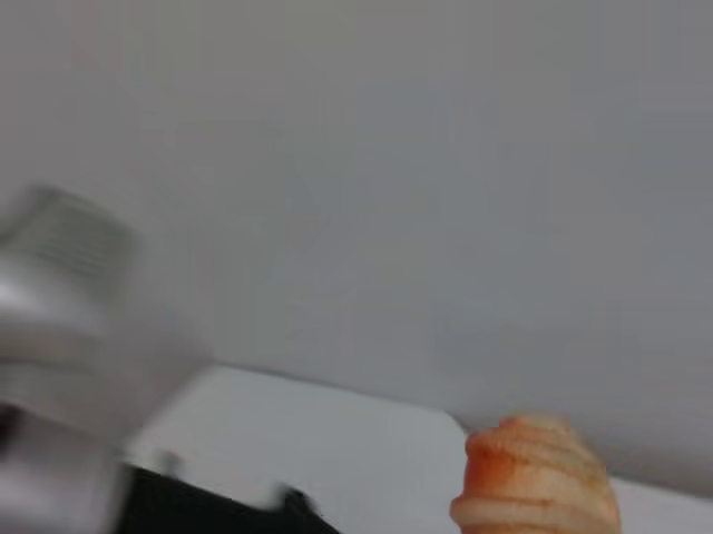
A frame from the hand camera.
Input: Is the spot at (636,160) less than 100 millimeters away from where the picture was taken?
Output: no
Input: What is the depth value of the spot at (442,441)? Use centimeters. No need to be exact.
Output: 57 centimeters
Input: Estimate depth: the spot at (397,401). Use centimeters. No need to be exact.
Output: 62 centimeters
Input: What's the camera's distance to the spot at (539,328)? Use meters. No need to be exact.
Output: 0.45 meters
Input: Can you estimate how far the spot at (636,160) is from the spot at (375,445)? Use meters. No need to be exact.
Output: 0.36 meters
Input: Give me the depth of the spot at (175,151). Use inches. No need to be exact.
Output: 21 inches
